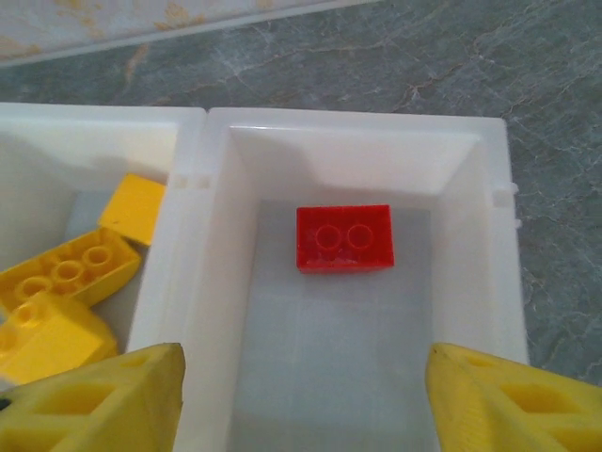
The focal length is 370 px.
> If the robot moves its gripper to the left, does the gripper head away from the red lego @ (341, 239)? Reply YES or NO.
YES
> Which way along the image's horizontal axis does the yellow brick @ (130, 214) need to go to meet the red lego @ (341, 239)? Reply with left or right.
right
> Will moving the gripper forward by 3 inches undershoot the yellow brick @ (130, 214) at the fingertips? Reply YES or NO.
YES
